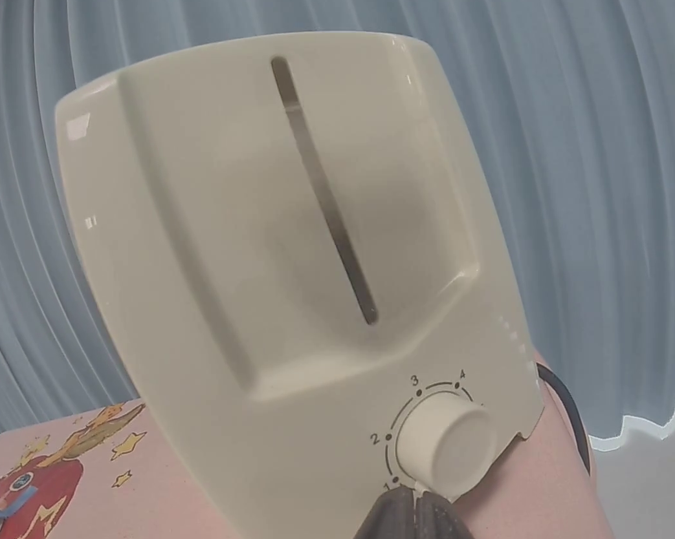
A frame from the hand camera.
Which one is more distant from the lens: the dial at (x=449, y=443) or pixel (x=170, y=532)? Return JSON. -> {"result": "pixel (x=170, y=532)"}
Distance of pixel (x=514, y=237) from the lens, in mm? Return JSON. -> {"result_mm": 687}
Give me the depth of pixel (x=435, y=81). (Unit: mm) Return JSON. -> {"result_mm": 98}
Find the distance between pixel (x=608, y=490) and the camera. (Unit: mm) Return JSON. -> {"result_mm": 586}
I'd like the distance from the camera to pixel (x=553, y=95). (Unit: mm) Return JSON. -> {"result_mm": 593}
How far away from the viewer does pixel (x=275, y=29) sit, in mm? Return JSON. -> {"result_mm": 716}
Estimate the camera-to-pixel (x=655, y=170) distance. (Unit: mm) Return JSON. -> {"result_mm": 536}
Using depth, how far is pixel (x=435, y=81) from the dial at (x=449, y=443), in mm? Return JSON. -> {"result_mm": 108}
